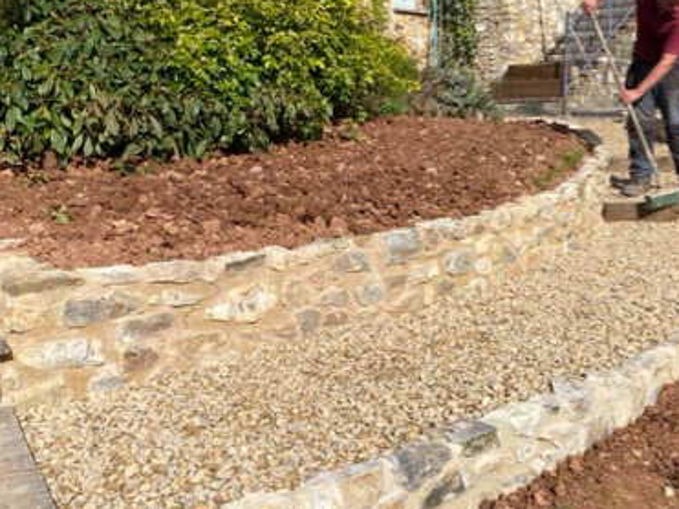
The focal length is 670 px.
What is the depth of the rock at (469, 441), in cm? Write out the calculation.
Endpoints: (447, 438), (499, 438)
Actual size ≈ 17.7 cm
Size in pixels = 499 − 447 = 52 px
Depth = focal length × actual size / size in pixels = 670 × 17.7 / 52 = 228.1 cm
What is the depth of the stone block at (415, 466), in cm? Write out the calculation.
Endpoints: (394, 474), (450, 451)
Actual size ≈ 19.4 cm
Size in pixels = √((450 − 394)² + (474 − 451)²) = 61 px
Depth = focal length × actual size / size in pixels = 670 × 19.4 / 61 = 213.1 cm
